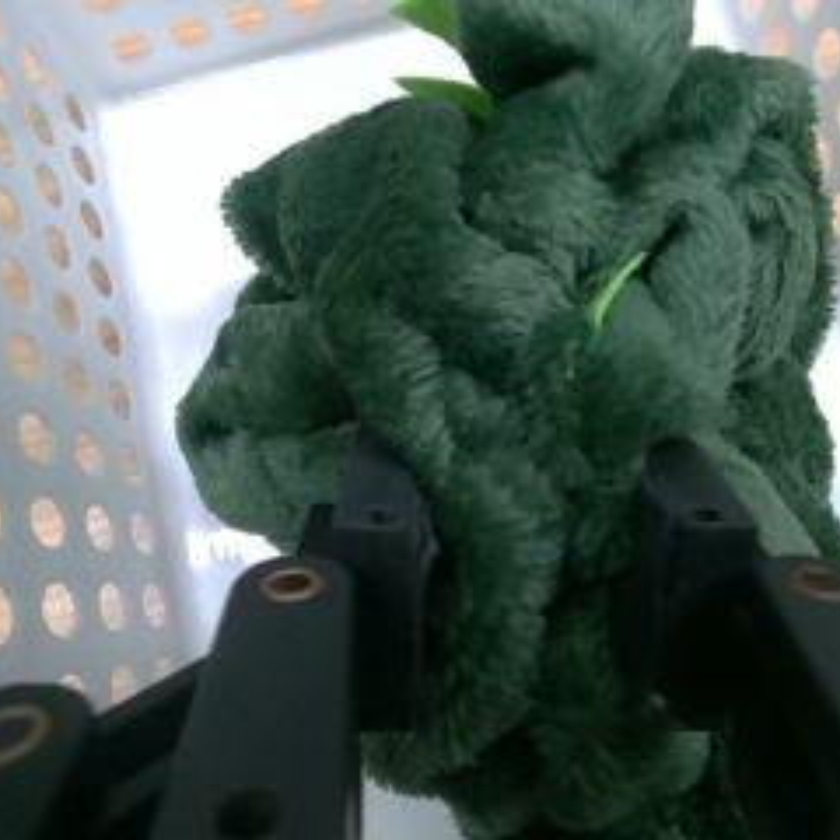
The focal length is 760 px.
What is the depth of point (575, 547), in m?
0.084
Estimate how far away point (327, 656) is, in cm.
6.2
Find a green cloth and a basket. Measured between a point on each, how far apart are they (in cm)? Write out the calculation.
Green cloth: at (439, 225), depth ~ 8.6 cm
Basket: at (50, 124), depth ~ 16.1 cm
Gap across the image ~ 9.1 cm
Depth gap = 16.1 - 8.6 = 7.5 cm
Total distance = sqrt(gap across the image**2 + depth gap**2) = sqrt(9.1**2 + 7.5**2) = 11.8 cm
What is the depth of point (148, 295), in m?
0.177
